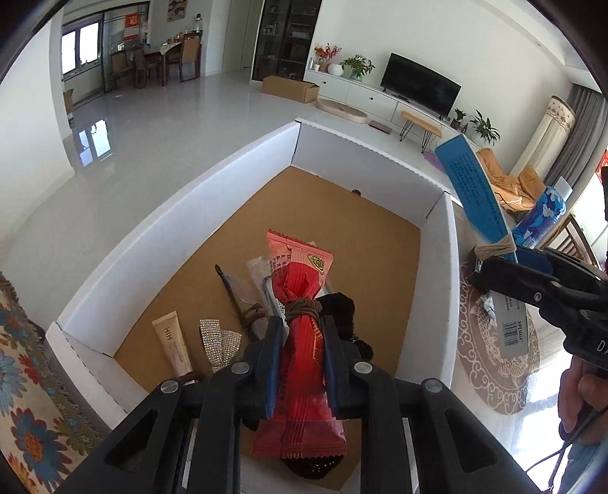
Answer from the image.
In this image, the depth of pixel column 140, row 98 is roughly 85.8 inches.
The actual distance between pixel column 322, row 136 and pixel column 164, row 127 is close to 83.9 inches.
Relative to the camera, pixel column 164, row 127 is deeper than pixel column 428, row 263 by 54.1 inches.
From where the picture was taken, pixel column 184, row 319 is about 9.5 inches away.
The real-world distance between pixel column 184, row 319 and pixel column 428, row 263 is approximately 13.3 inches.
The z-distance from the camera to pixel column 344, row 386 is 2.8 inches.
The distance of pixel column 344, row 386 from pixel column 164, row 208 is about 8.9 inches.
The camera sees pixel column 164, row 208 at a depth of 8.2 inches.
